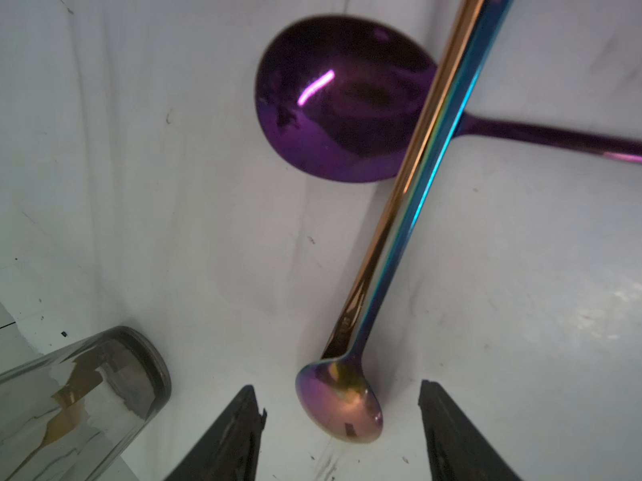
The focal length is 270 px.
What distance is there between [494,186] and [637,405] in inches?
2.88

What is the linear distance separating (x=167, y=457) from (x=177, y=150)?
196 mm

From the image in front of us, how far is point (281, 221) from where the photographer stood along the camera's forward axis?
10.2 centimetres

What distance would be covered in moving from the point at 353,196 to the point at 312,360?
0.069m

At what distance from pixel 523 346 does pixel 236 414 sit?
8.7 cm

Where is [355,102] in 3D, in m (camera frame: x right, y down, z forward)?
(0.010, -0.037, 0.076)

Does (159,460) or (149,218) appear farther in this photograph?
(159,460)

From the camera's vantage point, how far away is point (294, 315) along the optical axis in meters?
0.112

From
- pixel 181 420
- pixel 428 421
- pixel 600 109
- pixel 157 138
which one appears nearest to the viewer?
pixel 600 109

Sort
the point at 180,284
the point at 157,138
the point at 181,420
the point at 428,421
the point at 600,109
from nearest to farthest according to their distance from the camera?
the point at 600,109
the point at 428,421
the point at 157,138
the point at 180,284
the point at 181,420

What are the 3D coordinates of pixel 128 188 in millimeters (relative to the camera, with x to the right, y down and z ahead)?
(-88, -22, 128)

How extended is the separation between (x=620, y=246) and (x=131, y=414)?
20.9cm

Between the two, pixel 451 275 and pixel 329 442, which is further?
pixel 329 442

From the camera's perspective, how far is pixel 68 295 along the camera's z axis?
0.178 meters

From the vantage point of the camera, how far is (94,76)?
117 millimetres

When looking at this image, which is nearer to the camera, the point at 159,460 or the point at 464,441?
the point at 464,441

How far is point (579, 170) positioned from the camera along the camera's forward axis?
0.211ft

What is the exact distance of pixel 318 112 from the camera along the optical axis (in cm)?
8.1

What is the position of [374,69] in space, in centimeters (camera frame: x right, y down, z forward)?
(1.5, -4.3, 7.2)

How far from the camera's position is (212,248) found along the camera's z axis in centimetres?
11.9

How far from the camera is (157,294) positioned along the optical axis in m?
0.143

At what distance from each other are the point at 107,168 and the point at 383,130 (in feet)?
0.421

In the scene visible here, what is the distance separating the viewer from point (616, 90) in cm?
5.8
